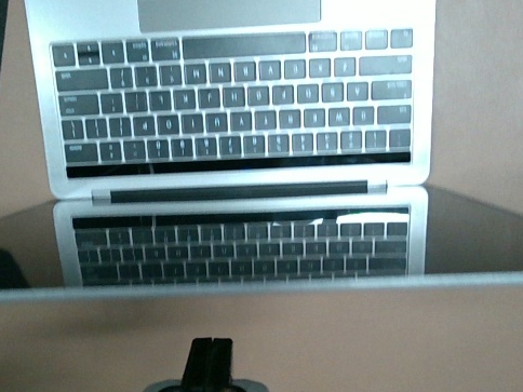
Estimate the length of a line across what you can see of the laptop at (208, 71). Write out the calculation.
Physical size ≈ 30.4 cm
Opposite edges: (35, 71), (432, 71)
Size in pixels = 432 − 35 = 397 px
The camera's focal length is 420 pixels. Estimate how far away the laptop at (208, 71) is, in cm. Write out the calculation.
Depth = focal length × physical size ÷ size in pixels = 420 × 30.4 ÷ 397 = 32.2 cm
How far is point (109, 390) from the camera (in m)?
0.38
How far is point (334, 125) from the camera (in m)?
0.33
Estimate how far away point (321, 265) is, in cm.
26.5
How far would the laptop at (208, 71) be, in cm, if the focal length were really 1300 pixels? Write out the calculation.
Depth = focal length × physical size ÷ size in pixels = 1300 × 30.4 ÷ 397 = 99.5 cm
